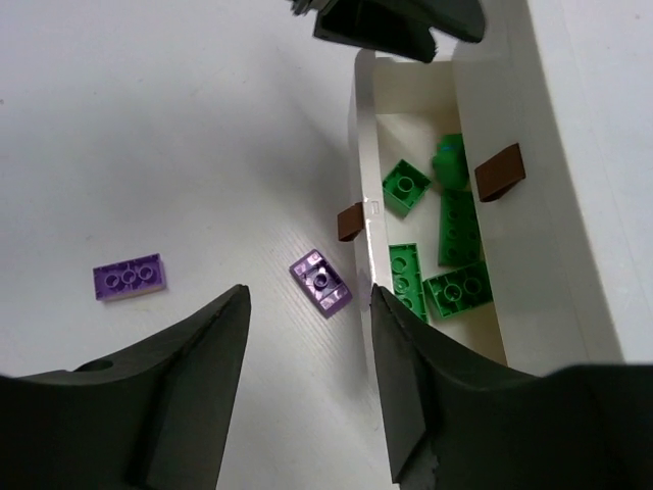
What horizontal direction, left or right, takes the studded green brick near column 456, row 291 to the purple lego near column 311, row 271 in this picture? left
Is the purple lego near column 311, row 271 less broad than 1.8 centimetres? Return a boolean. false
